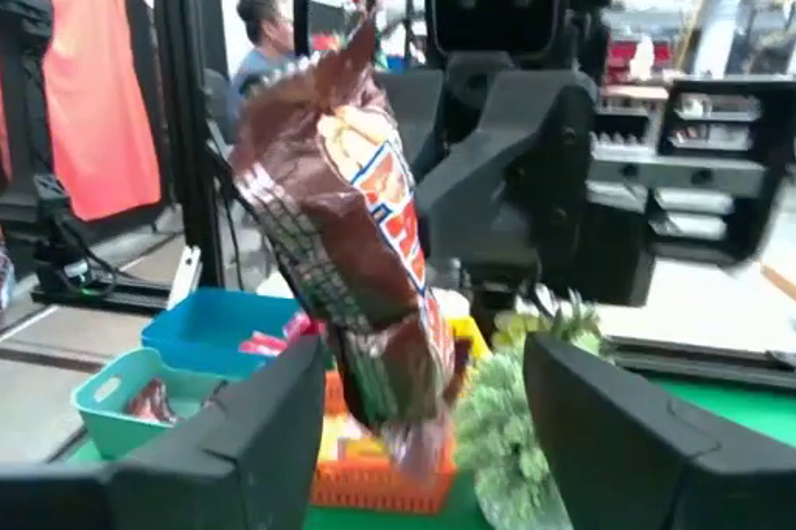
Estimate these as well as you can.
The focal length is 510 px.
do i go right to grab the bar at <350, 233>?
(A) No
(B) Yes
A
In the gripper frame, what's the up/down move from the current aim to the bar at <350, 233>?
(A) 31 millimeters down
(B) 31 millimeters up
B
What depth does the camera see the bar at <350, 233> at?
(A) 177 millimeters
(B) 91 millimeters
B
